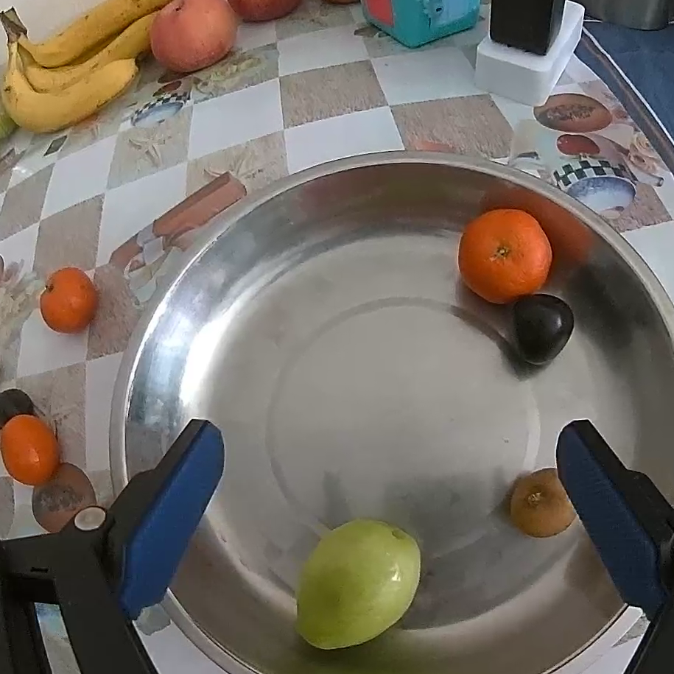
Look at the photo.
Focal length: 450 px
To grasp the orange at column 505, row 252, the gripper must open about 39 millimeters.
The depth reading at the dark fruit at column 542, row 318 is 170 millimeters.
